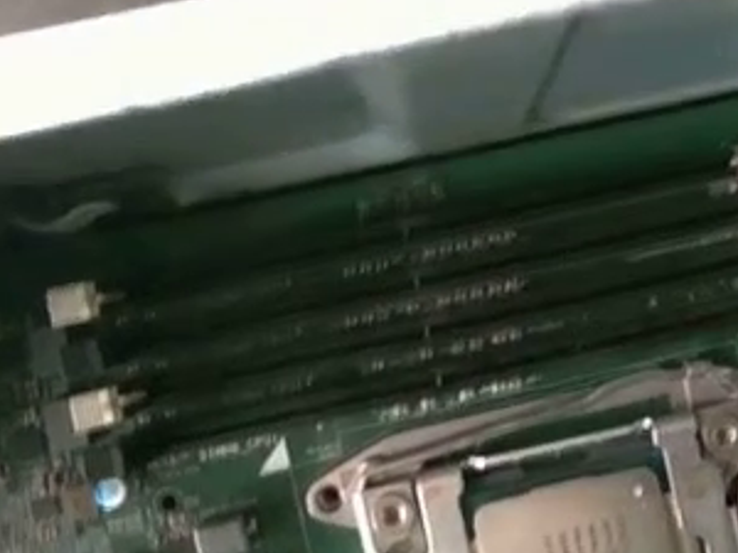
1. I need to know: is point (630,89) nearer the camera than point (537,367) is?
Yes
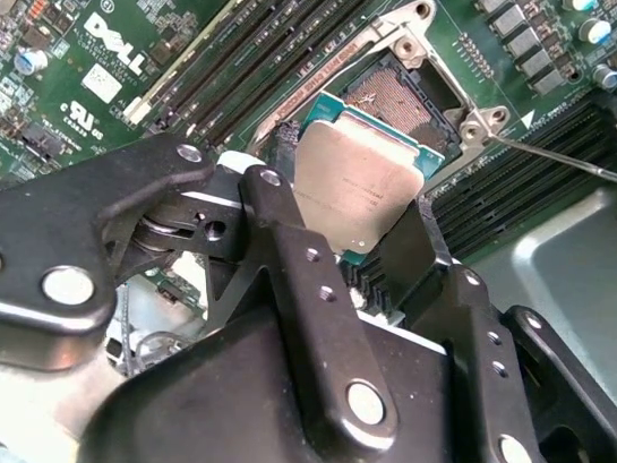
2. I need to know: is point (483,74) nearer the camera than point (511,391) is?
No
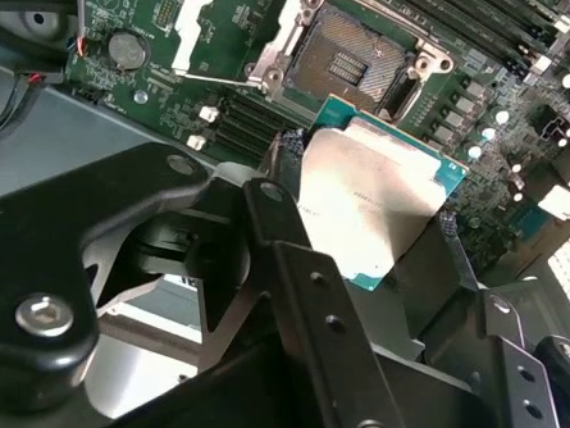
3. I need to know: is point (437,319) nearer the camera than point (383,65) is?
Yes
